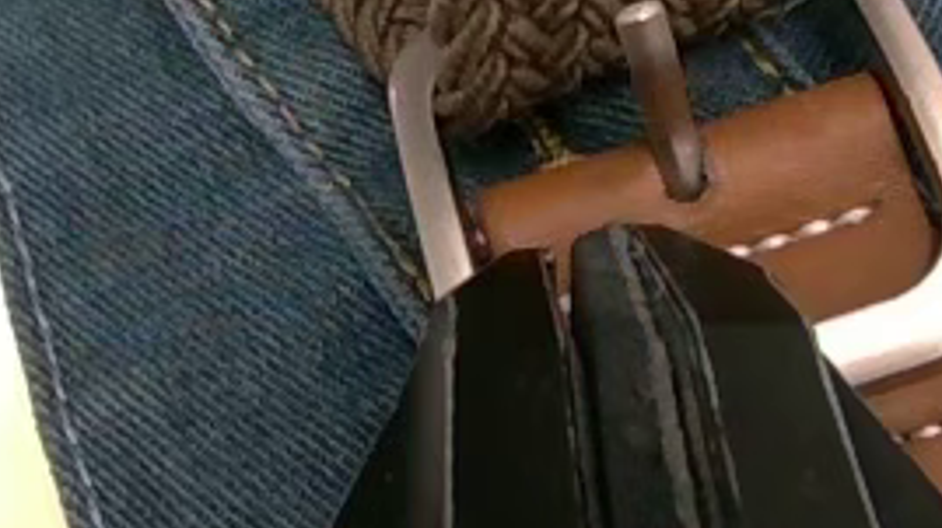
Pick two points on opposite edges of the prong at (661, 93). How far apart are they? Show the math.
Physical size ≈ 1.5 cm
Opposite edges: (637, 2), (690, 198)
Size in pixels = √((690 - 637)² + (198 - 2)²) = 203 px
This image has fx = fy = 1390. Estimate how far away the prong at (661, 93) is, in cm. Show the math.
Depth = focal length × physical size / size in pixels = 1390 × 1.5 / 203 = 10.3 cm
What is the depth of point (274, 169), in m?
0.12
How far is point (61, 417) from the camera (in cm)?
11.8
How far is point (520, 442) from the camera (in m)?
0.07
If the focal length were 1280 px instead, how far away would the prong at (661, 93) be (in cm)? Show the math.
Depth = focal length × physical size / size in pixels = 1280 × 1.5 / 203 = 9.5 cm
